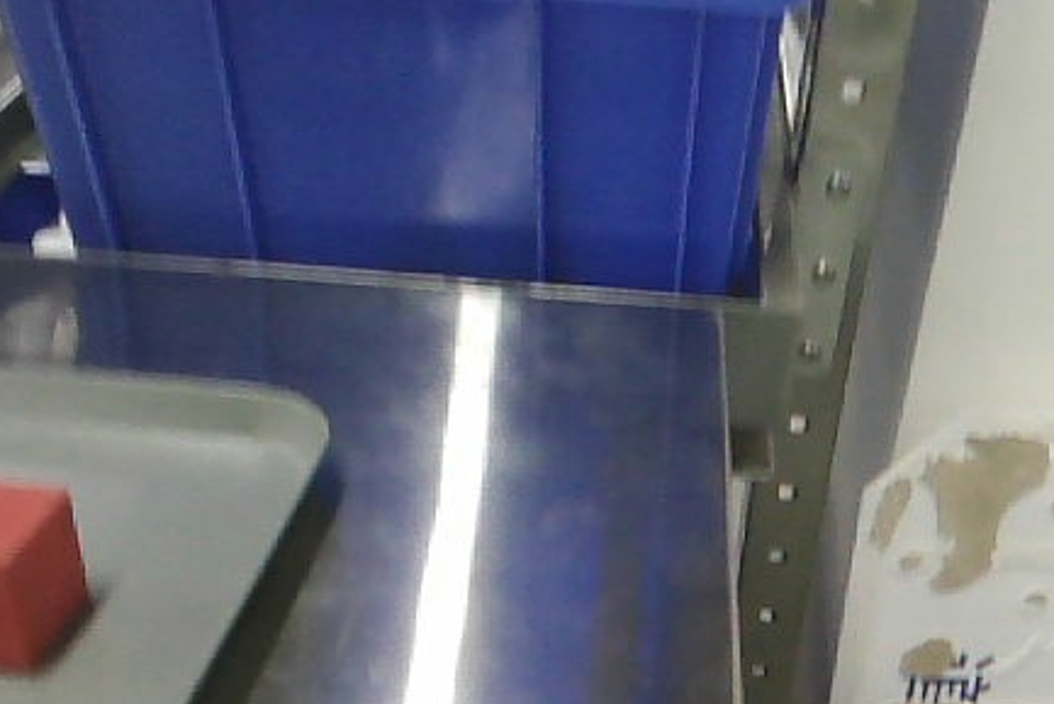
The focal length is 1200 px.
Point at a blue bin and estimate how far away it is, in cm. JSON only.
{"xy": [509, 127], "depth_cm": 52.8}
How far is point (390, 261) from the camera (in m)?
0.572
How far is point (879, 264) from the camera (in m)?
0.877
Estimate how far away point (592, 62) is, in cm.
50.8
